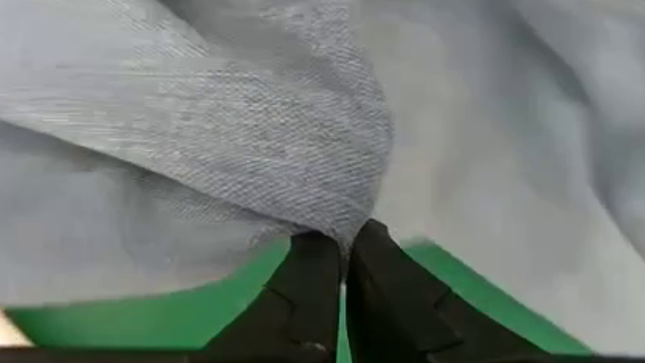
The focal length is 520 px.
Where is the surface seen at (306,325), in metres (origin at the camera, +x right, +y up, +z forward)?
(-0.002, -0.018, 0.064)

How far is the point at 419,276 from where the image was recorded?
0.263 feet

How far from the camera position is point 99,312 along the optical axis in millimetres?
361

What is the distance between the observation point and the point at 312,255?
86mm

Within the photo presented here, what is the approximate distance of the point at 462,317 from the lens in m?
0.068

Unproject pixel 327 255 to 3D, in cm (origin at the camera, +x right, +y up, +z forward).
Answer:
(0.1, -1.2, 8.7)

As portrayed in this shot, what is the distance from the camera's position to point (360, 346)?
86mm

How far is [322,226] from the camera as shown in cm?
10.1

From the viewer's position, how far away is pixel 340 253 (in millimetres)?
89

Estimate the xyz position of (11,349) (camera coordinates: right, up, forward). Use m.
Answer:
(-0.022, -0.012, 0.035)

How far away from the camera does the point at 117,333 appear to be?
1.194 ft

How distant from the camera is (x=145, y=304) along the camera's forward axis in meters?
0.364
